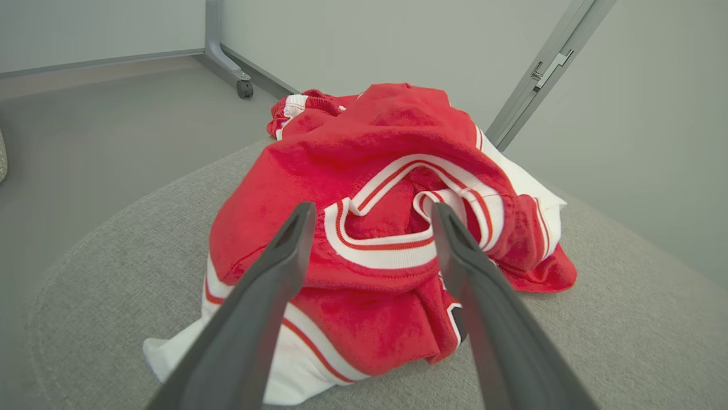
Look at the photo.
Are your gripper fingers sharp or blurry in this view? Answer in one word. Blurry
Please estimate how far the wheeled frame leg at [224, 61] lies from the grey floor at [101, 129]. ~42.1 cm
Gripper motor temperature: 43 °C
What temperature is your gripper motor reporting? My gripper motor is reporting 43 °C.
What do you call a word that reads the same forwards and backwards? A word that reads the same in both directions is called a palindrome.
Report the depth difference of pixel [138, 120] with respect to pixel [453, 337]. ~65.1 cm
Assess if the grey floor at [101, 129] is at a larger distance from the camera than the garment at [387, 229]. yes
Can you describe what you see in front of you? A crumpled piece of red and white fabric with striped bands lies on a grey surface between my two gripper fingers. Behind it are pale panels, and a leg with a dark caster wheel stands at the upper left.
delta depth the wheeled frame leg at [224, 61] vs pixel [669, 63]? ~48.8 cm
